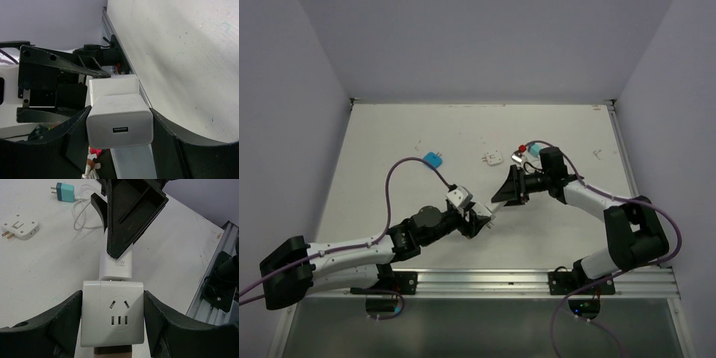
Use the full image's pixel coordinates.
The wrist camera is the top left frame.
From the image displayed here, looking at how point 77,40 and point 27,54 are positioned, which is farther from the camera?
point 77,40

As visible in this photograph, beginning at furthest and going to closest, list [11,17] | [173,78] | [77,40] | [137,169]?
[77,40], [11,17], [137,169], [173,78]

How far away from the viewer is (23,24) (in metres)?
0.623

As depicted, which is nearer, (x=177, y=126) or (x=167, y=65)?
(x=177, y=126)

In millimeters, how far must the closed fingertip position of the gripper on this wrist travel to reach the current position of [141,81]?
267

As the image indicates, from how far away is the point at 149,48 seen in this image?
351mm

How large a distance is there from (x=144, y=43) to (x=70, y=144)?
1.115 ft

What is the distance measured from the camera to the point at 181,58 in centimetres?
25.5

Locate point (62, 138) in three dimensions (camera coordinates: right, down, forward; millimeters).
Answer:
(-29, 23, 71)

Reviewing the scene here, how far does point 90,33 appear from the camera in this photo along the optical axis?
0.750 meters

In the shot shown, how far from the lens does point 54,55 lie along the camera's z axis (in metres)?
0.194

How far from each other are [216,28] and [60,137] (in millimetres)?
220

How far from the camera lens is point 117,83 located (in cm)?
17.3

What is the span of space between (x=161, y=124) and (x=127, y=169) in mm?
610

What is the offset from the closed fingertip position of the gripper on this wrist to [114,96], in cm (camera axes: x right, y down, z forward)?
(-0.7, -1.3, 0.6)

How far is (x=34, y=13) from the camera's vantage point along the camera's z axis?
0.602 m

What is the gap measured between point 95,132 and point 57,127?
0.101ft

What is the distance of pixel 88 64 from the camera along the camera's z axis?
0.234 meters

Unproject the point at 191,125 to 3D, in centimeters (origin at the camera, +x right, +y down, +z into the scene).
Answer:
(11.9, 5.7, 25.0)

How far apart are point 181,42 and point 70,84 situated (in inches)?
7.83

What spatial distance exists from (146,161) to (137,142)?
0.367 metres

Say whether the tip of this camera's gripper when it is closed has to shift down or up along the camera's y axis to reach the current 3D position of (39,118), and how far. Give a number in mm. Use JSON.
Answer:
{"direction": "down", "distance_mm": 21}

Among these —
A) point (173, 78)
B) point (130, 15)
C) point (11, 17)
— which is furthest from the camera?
point (11, 17)

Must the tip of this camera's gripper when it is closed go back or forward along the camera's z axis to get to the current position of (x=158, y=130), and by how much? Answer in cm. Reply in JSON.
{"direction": "back", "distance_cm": 4.9}

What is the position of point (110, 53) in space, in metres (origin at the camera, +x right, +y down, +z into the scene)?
(-0.043, -0.132, 0.502)

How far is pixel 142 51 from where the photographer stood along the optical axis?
383 millimetres

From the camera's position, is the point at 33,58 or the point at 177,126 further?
the point at 33,58
